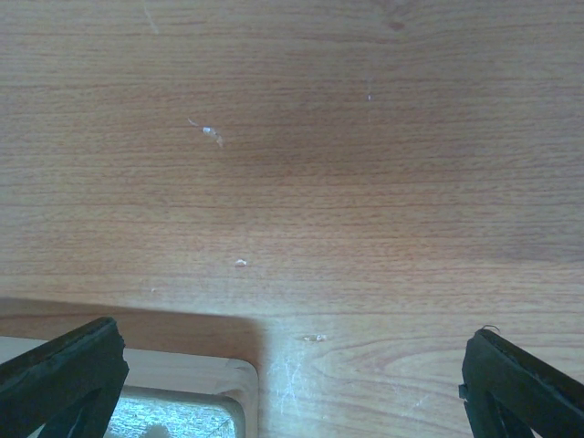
So how far away from us is the spot at (343, 199) in this picture, in cm? Digits only.
12.1

So how far away from us is the spot at (272, 267) in this picture, in cm? Digits only.
12.8

So how far away from us is the spot at (203, 254) in this picture, in cm? Digits only.
13.0

